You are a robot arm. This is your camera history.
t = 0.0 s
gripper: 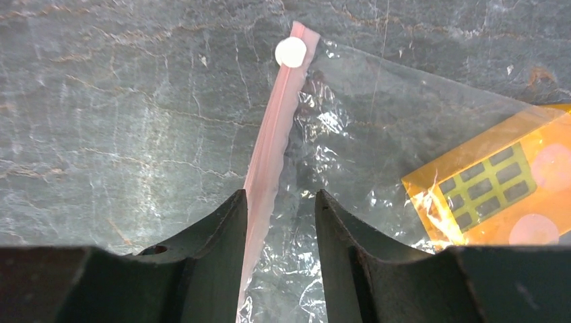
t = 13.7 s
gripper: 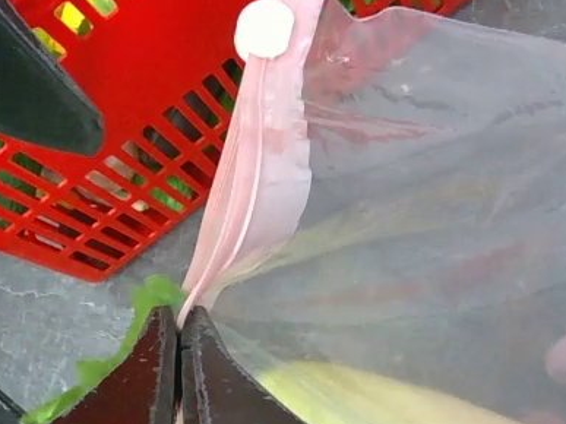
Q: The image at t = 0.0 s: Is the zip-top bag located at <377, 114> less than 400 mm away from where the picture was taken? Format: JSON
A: {"estimate": true}
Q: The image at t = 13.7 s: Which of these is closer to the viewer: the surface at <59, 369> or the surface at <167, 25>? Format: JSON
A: {"estimate": "surface at <167, 25>"}
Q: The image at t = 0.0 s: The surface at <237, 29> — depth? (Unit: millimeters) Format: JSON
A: {"estimate_mm": 168}
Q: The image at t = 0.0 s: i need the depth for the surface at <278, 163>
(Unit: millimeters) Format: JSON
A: {"estimate_mm": 179}
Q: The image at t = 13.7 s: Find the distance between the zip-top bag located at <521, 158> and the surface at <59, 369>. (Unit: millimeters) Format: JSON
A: {"estimate_mm": 349}
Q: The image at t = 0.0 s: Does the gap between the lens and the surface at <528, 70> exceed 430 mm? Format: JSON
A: {"estimate": false}
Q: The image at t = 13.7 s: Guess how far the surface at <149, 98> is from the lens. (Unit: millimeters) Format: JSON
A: {"estimate_mm": 360}
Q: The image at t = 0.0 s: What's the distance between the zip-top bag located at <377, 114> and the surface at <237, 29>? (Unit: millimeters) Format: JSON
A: {"estimate_mm": 98}
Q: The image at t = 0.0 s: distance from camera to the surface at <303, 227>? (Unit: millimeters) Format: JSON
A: {"estimate_mm": 186}
